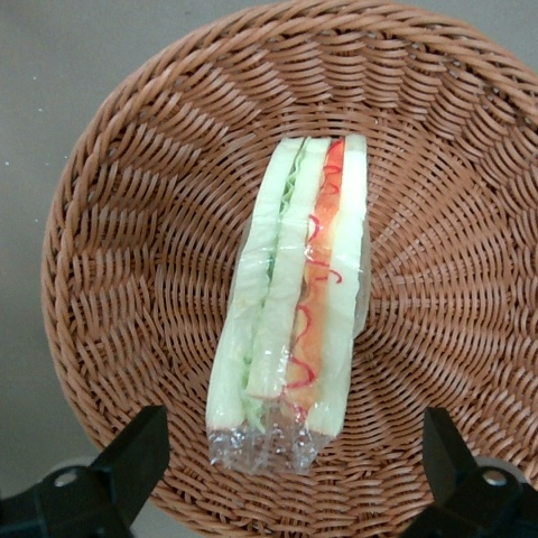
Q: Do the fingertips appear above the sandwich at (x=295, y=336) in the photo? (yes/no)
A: No
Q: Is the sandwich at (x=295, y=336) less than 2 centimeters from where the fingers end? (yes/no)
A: No
